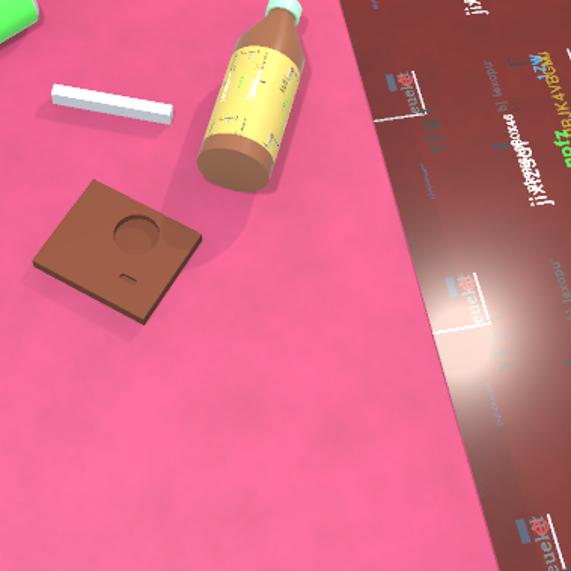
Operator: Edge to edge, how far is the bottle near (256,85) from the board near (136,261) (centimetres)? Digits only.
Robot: 4.7
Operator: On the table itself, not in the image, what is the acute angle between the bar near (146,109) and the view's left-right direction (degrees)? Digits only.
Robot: 11
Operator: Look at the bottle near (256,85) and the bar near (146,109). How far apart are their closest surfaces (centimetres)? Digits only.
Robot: 4.0
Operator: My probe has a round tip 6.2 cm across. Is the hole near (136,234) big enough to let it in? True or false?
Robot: False.
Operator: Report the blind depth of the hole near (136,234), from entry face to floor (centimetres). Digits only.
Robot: 0.7
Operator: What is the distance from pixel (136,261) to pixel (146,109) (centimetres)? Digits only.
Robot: 14.5
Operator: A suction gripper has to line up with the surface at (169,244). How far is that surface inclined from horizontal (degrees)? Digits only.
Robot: 0
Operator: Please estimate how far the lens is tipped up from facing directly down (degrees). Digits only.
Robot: 27
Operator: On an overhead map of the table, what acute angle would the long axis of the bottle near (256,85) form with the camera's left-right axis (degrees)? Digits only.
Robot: 76
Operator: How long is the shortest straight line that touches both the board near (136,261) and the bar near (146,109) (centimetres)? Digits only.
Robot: 7.3
